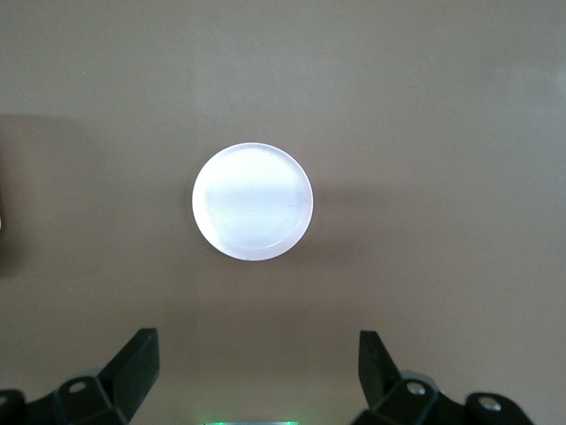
1. In this image, is the empty pale pink plate narrower than 40 cm? Answer yes or no.
Yes
